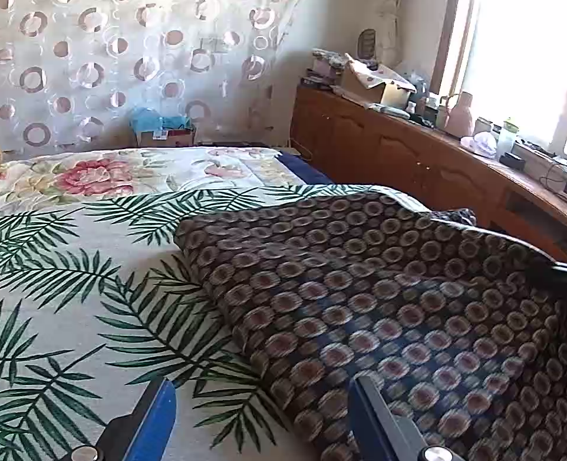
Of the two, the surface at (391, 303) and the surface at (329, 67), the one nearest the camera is the surface at (391, 303).
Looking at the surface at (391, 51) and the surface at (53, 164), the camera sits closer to the surface at (53, 164).
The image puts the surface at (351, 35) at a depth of 7.3 ft.
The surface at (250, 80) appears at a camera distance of 6.9 ft.
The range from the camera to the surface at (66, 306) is 0.7 ft.
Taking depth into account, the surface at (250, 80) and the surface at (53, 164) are 4.4 ft apart.
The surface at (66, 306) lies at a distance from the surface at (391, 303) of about 0.7 ft.
